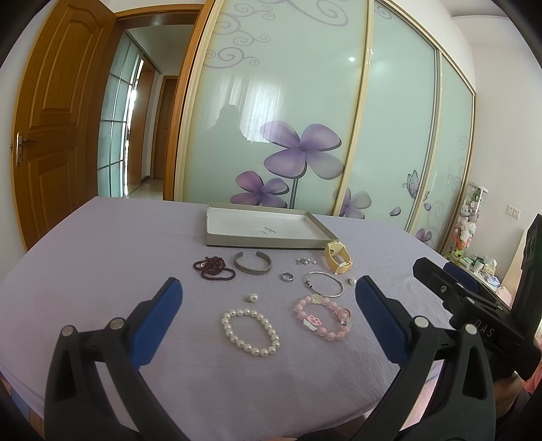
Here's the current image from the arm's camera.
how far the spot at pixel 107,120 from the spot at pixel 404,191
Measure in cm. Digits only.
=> 281.9
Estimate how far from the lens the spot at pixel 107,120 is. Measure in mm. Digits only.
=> 1483
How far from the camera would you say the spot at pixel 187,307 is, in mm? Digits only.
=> 236
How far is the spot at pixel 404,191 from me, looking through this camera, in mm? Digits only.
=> 1274
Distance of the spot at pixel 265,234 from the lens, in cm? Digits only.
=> 48.4
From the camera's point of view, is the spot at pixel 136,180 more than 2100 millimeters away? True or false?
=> true
